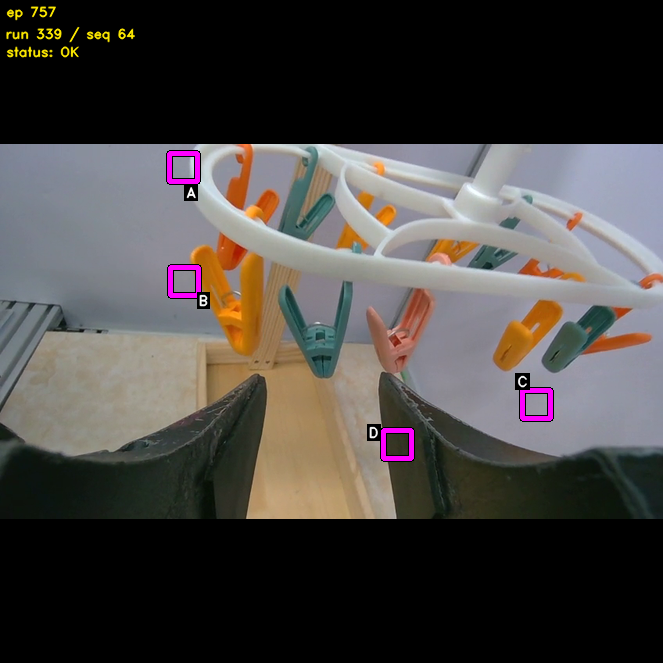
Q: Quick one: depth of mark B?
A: approx. 66.6 cm
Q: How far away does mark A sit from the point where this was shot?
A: approx. 52.2 cm
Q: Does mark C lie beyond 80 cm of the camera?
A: no
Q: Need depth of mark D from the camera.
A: approx. 11.3 cm
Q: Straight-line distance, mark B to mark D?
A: approx. 65.1 cm
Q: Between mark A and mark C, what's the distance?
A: approx. 63.1 cm
